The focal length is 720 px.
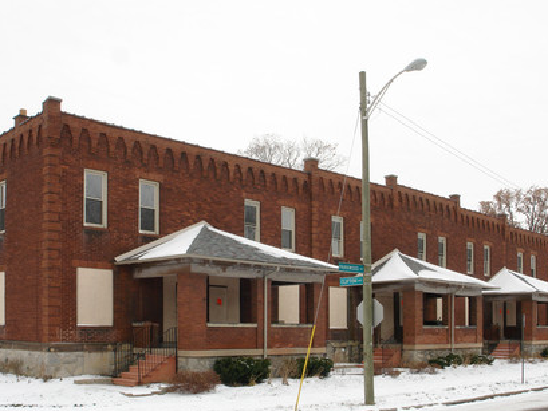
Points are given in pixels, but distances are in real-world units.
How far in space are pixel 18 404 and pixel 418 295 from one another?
17.7 meters

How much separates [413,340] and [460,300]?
10837 mm

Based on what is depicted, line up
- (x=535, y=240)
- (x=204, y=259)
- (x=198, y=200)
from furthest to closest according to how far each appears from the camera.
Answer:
(x=535, y=240)
(x=198, y=200)
(x=204, y=259)

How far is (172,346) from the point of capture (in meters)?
21.3

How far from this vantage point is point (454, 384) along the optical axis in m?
23.4

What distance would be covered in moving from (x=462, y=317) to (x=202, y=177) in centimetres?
1999

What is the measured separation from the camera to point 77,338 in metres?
21.4

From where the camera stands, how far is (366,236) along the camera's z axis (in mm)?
17559

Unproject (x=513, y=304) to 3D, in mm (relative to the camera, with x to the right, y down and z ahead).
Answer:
(14964, 6201, 45336)

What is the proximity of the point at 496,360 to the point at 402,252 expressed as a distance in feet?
22.1

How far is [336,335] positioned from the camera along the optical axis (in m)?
31.0

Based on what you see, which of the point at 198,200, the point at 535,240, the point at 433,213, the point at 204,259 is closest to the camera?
the point at 204,259

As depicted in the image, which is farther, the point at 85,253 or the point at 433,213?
the point at 433,213

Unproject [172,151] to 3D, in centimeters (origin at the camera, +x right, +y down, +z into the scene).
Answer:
(-353, -185, 2487)

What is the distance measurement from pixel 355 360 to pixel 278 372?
29.6ft

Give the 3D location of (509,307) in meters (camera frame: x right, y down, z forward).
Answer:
(14.70, 6.36, 45.29)

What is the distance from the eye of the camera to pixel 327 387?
21.5 m

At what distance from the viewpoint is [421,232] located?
37450mm

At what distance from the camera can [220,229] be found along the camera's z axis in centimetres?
2646

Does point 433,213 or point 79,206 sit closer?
point 79,206

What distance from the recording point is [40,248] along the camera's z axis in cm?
2145

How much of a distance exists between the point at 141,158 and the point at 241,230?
17.3 ft

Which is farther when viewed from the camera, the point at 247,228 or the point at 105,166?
the point at 247,228
